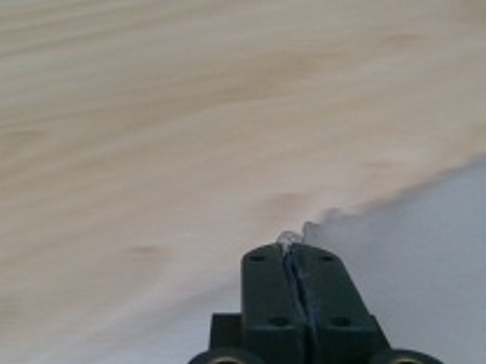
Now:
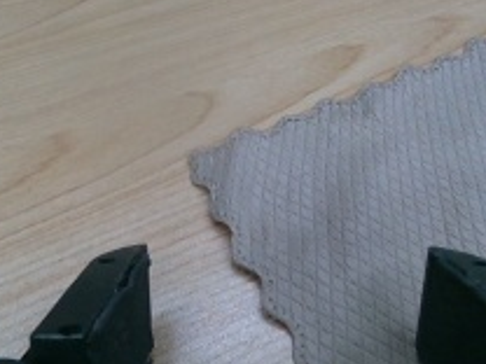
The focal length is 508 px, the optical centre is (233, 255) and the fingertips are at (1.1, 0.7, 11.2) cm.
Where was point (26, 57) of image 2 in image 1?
out of view
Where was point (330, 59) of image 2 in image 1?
[277, 207]
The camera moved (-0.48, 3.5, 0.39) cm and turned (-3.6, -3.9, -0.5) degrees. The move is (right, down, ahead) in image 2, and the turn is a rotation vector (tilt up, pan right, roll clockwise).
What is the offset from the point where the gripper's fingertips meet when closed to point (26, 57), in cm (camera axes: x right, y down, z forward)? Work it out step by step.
Match in image 1: out of view, so can't triangulate
Estimated depth ~ 15.4 cm
Right of the camera = (x - centre x) * depth / focal length = (26 - 233) * 15.4 / 508 = -6.3 cm
Down from the camera = (y - centre y) * depth / focal length = (57 - 255) * 15.4 / 508 = -6.0 cm
Offset = (right, down, depth) - fingertips = (-6.3, -6.0, 15.4) - (1.1, 0.7, 11.2) = (-7.4, -6.7, 4.2) cm
Between the fingers? no
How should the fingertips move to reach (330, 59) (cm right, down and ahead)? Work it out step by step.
Match in image 1: (277, 207)
Lens distortion: small
Without the rotation = (277, 207) rotated by (3.6, 3.9, 0.5) degrees = (313, 175)
Parallax in y = 175 - 59 = 116 px
Pixels from centre = 175 - 255 = -80 px
Depth = (focal length * move down - pixels from centre * move ahead) / parallax = (508 * 3.5 - (-80) * 0.39) / 116 = (1778 - (-31.2)) / 116 = 1809.2 / 116 = 15.6 cm
Right of the camera = (x - centre x) * depth / focal length = (330 - 233) * 15.6 / 508 = 3.0 cm
Down from the camera = (y - centre y) * depth / focal length = (59 - 255) * 15.6 / 508 = -6.0 cm
Offset = (right, down, depth) - fingertips = (3.0, -6.0, 15.6) - (1.1, 0.7, 11.2) = (1.9, -6.7, 4.4) cm
Between the fingers? no
